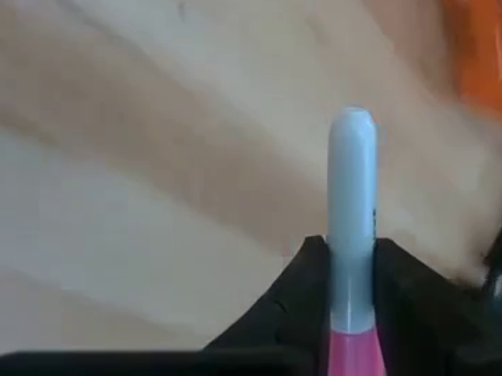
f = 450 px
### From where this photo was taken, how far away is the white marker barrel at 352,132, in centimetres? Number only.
9.1

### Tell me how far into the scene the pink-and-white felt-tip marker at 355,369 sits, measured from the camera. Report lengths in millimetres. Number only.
101

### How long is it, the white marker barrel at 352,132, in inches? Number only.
1.9

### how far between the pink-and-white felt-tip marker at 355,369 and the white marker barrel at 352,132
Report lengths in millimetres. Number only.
53

